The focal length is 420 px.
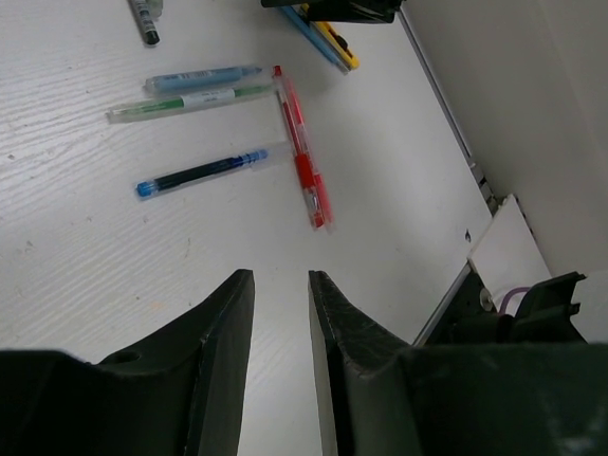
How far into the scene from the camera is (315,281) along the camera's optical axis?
0.125 meters

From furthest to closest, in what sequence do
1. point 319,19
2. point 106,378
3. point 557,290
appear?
1. point 319,19
2. point 557,290
3. point 106,378

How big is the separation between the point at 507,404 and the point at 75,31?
32.2 centimetres

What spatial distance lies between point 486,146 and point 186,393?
0.661 meters

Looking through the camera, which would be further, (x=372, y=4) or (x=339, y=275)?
(x=339, y=275)

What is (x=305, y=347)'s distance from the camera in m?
0.336

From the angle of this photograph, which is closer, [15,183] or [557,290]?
[15,183]

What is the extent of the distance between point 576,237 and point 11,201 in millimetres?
696

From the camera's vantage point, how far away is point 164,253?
27.6 cm

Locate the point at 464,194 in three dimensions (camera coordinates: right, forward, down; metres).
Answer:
(0.216, 0.560, -0.045)

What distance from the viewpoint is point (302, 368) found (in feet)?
1.083

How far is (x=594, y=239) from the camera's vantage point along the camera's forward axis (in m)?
0.607

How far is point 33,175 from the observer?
0.771 feet

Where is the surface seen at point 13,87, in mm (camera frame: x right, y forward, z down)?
(-170, 237, -82)

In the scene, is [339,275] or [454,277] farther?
[454,277]

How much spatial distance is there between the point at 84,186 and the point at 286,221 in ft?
0.514

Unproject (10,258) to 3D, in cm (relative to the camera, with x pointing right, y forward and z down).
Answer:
(-16.0, 22.0, 1.7)

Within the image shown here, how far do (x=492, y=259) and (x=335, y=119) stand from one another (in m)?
0.306

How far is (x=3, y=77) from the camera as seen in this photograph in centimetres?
23.5

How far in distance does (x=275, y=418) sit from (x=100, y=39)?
29.5 cm

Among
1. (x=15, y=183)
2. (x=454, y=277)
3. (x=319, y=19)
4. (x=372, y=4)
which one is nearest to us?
(x=15, y=183)

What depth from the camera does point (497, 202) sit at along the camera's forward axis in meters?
0.650

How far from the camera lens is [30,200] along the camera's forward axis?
0.759ft
